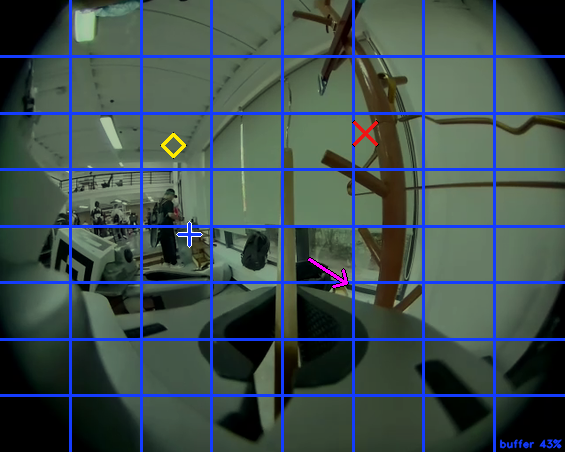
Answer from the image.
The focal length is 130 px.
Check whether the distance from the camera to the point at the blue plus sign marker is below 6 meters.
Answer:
Yes
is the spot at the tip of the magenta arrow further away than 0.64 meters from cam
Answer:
Yes
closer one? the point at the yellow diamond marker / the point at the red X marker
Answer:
The point at the red X marker
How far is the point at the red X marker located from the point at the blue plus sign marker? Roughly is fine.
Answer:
Roughly 3.2 meters
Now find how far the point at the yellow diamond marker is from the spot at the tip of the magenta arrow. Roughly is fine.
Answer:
Roughly 4.6 meters
